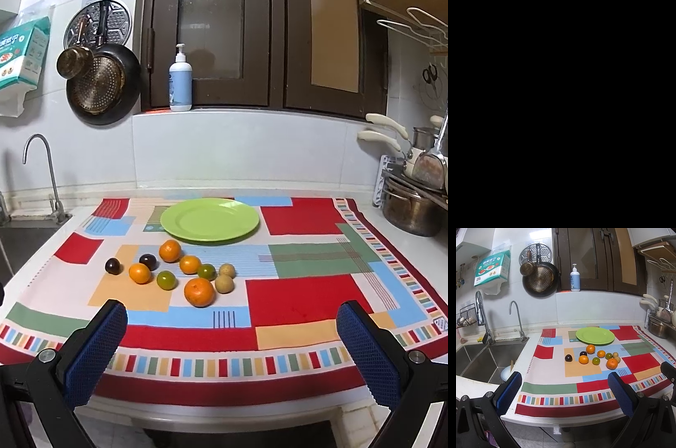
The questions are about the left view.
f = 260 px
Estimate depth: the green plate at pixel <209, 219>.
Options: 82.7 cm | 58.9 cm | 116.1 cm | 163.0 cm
58.9 cm
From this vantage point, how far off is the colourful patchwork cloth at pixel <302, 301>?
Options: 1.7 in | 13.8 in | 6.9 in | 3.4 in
13.8 in
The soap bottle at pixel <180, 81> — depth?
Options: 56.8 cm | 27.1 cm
56.8 cm
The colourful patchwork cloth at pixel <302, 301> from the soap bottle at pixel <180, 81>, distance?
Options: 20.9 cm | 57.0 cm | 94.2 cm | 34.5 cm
57.0 cm
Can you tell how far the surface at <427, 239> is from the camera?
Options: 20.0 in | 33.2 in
20.0 in
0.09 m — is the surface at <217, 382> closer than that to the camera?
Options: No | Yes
No
